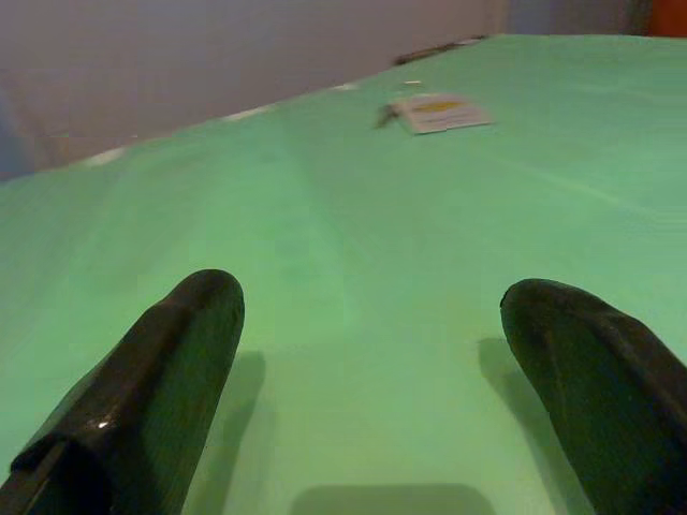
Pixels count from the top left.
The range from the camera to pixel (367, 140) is 0.31 meters.
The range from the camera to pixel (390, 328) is 0.14 meters.
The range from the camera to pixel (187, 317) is 0.08 meters.
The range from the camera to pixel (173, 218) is 0.25 meters.
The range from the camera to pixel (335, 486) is 0.10 meters.
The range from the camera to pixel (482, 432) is 0.11 meters.
